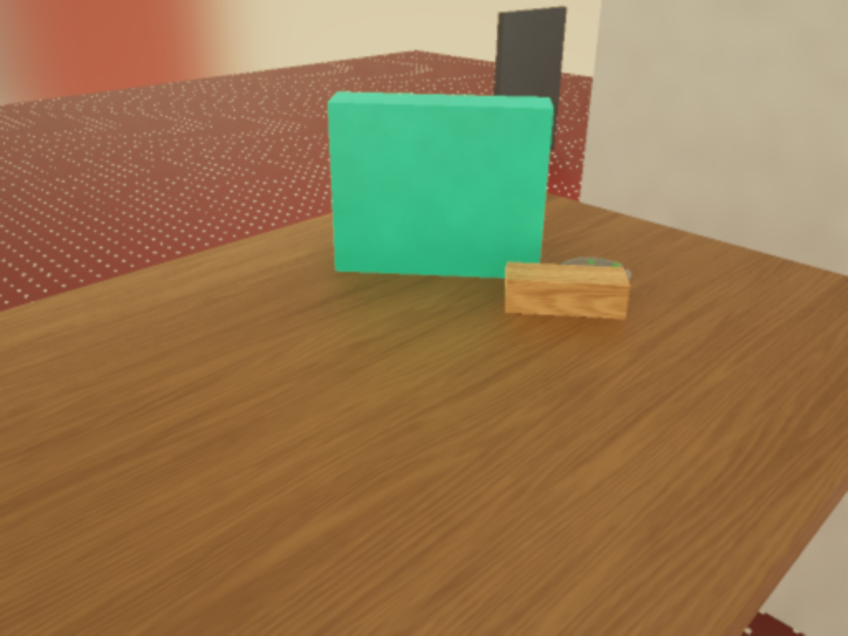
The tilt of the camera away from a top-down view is 63 degrees.
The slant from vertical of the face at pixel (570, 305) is 0 degrees.
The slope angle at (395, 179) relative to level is 90 degrees.
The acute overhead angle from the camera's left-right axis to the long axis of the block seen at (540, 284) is 5 degrees.
